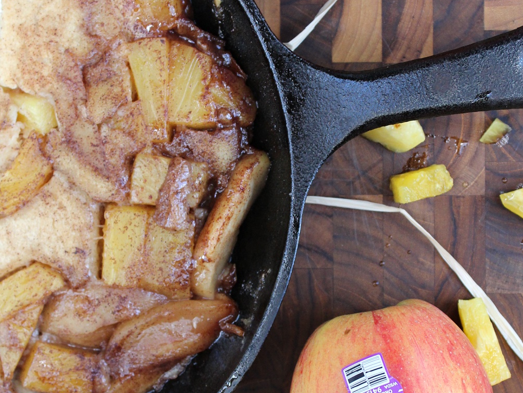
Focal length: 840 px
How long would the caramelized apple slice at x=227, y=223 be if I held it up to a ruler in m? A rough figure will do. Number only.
0.05

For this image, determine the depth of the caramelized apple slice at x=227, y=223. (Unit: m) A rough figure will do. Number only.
0.28

